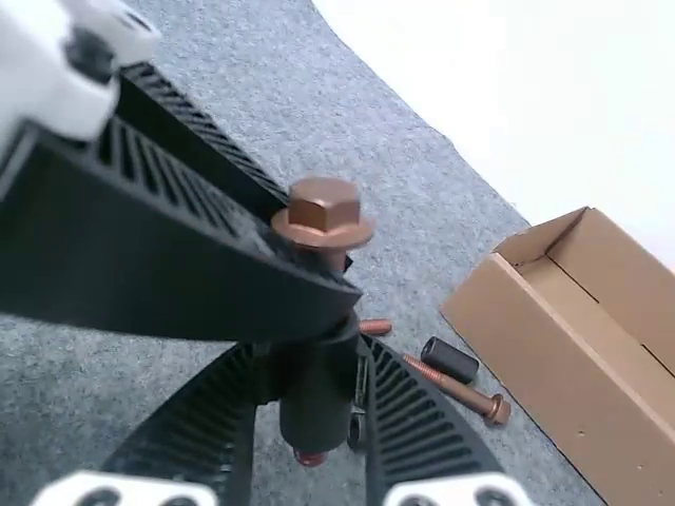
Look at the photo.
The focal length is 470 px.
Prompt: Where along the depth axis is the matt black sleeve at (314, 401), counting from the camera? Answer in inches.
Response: Approximately 4.6 in.

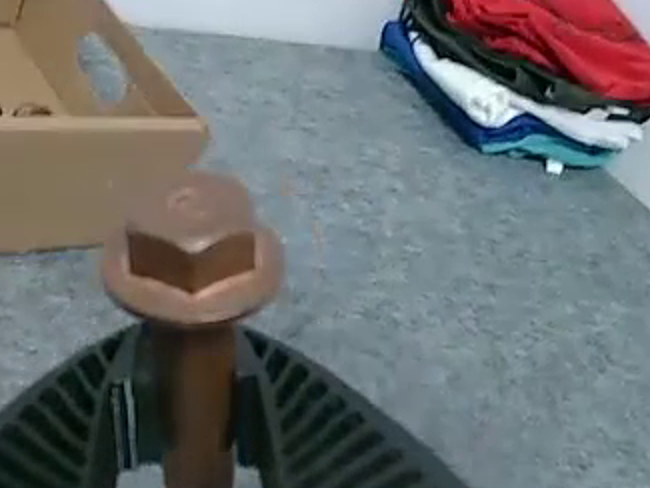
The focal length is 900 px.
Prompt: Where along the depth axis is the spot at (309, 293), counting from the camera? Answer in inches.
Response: Approximately 17.4 in.

